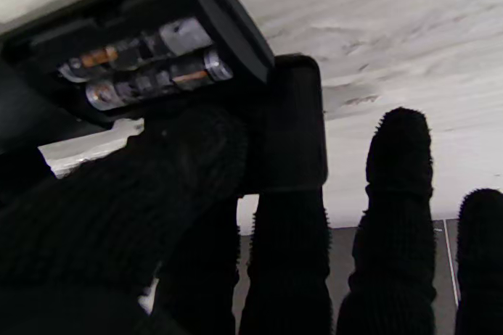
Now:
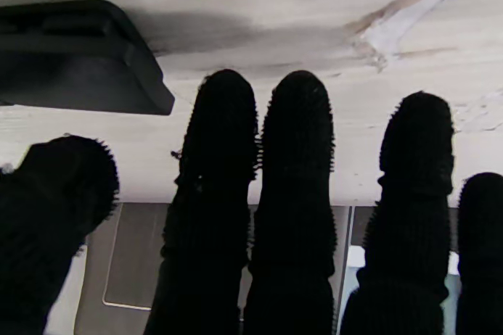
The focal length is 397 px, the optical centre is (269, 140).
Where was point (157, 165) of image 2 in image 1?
hidden
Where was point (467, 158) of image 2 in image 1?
out of view
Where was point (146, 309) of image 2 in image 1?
out of view
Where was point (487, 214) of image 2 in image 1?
on the gripper
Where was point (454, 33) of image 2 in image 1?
out of view
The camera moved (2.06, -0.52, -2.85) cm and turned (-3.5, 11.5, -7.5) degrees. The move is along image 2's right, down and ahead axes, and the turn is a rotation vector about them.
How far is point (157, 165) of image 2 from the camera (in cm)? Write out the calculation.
Match in image 1: hidden, so can't triangulate
Estimated depth ≈ 29.7 cm
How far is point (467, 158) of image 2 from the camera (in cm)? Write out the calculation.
Match in image 1: out of view, so can't triangulate
Estimated depth ≈ 23.0 cm
